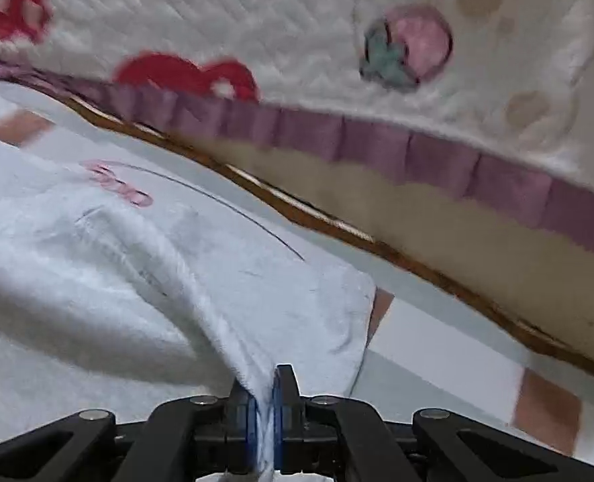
Give a pixel on the purple frill, and its distance along the optical axis in millimetres.
Answer: (473, 170), 380 mm
Give a pixel on any sheet, and its distance along the optical axis in millimetres.
Answer: (440, 356), 398 mm
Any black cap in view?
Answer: no
Next: the spot at (160, 198) or the spot at (96, 446), which is closer to the camera?
Answer: the spot at (96, 446)
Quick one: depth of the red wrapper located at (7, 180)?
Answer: I don't see any red wrapper in this image.
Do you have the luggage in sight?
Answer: no
